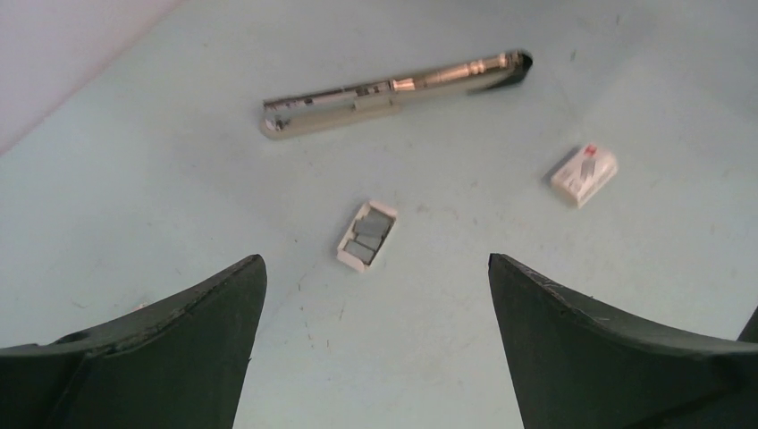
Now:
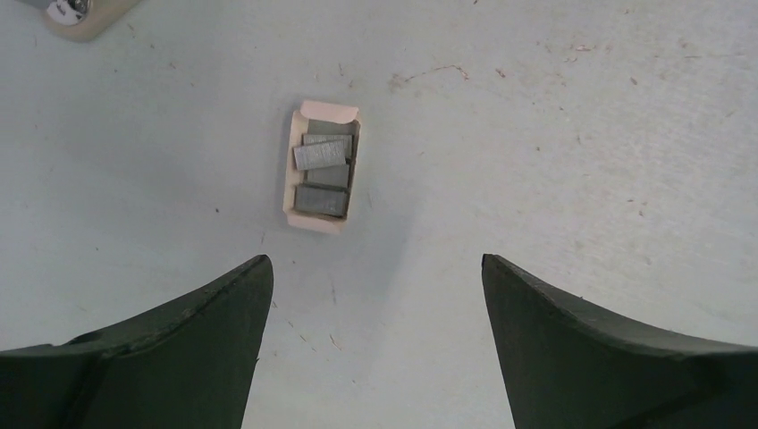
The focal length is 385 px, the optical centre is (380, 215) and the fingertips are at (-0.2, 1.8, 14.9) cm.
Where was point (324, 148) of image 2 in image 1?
[372, 225]
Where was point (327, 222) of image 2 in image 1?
[359, 262]
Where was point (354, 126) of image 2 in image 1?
[392, 220]
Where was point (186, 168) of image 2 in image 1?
[290, 213]
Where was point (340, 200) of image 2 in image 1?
[369, 255]
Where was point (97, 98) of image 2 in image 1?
[263, 165]
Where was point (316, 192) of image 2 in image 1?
[358, 246]
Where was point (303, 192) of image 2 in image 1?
[351, 244]
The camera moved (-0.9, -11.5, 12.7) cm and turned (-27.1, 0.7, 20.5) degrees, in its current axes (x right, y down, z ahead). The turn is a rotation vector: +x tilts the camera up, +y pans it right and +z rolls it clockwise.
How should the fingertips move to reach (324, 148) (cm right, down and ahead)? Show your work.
Match in image 1: (372, 225)
Lens distortion: small
Without the rotation = (372, 225) rotated by (27.1, -0.7, -20.5) degrees = (336, 38)
Parallax in y = 38 - 148 = -110 px
Pixels from centre = 38 - 215 = -177 px
Depth = (focal length * move down - pixels from centre * move ahead) / parallax = (385 * (-11.5) - (-177) * 12.7) / (-110) = (-4427.5 - (-2247.9)) / (-110) = -2179.6 / (-110) = 19.8 cm
Right of the camera = (x - centre x) * depth / focal length = (324 - 380) * 19.8 / 385 = -2.9 cm
Down from the camera = (y - centre y) * depth / focal length = (148 - 215) * 19.8 / 385 = -3.4 cm
Offset = (right, down, depth) - fingertips = (-2.9, -3.4, 19.8) - (-0.2, 1.8, 14.9) = (-2.7, -5.2, 4.9) cm
Between the fingers? no
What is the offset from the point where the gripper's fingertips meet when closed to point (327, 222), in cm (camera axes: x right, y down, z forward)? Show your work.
Match in image 1: (359, 262)
Lens distortion: small
Without the rotation = (359, 262) rotated by (27.1, -0.7, -20.5) degrees = (338, 84)
Parallax in y = 84 - 222 = -138 px
Pixels from centre = 84 - 215 = -131 px
Depth = (focal length * move down - pixels from centre * move ahead) / parallax = (385 * (-11.5) - (-131) * 12.7) / (-138) = (-4427.5 - (-1663.7)) / (-138) = -2763.8 / (-138) = 20.0 cm
Right of the camera = (x - centre x) * depth / focal length = (327 - 380) * 20.0 / 385 = -2.8 cm
Down from the camera = (y - centre y) * depth / focal length = (222 - 215) * 20.0 / 385 = 0.4 cm
Offset = (right, down, depth) - fingertips = (-2.8, 0.4, 20.0) - (-0.2, 1.8, 14.9) = (-2.6, -1.4, 5.1) cm
Between the fingers? no
